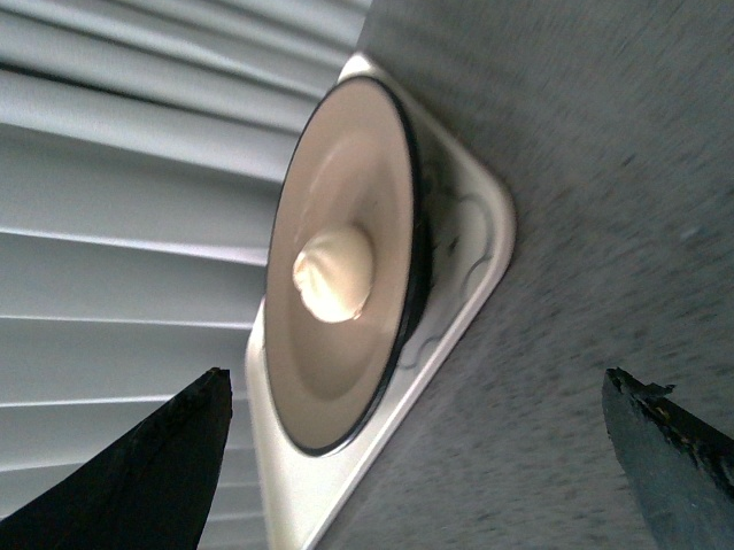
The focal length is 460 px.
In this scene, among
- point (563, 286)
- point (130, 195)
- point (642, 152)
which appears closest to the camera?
point (642, 152)

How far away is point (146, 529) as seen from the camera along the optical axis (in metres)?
0.069

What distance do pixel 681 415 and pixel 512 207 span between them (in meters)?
0.136

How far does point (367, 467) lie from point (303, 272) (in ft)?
0.431

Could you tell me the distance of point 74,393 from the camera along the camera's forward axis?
1.933 ft

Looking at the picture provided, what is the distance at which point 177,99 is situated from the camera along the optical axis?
0.397 m

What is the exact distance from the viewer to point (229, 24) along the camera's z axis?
0.369 m

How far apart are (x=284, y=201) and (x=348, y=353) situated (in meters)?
0.143

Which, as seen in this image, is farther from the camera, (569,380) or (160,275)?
(160,275)

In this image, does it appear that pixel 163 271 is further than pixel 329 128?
Yes

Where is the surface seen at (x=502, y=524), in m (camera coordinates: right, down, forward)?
(0.057, 0.105, 0.190)

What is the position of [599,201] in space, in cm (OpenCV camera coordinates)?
(8.6, -2.7, 16.8)

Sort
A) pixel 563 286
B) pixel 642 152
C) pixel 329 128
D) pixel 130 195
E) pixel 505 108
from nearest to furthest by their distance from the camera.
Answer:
pixel 642 152, pixel 563 286, pixel 505 108, pixel 329 128, pixel 130 195

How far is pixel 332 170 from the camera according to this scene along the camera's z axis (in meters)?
0.316

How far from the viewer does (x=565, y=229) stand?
180 mm

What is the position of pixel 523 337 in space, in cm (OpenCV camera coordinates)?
(6.6, 2.6, 19.2)

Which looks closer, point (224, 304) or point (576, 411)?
point (576, 411)

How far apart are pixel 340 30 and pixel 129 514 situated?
0.415 metres

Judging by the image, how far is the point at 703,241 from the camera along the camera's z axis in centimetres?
13.5

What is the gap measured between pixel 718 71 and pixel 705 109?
0.011 meters

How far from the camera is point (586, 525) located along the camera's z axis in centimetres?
15.6

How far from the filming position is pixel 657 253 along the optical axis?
0.147 metres

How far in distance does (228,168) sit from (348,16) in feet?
0.583
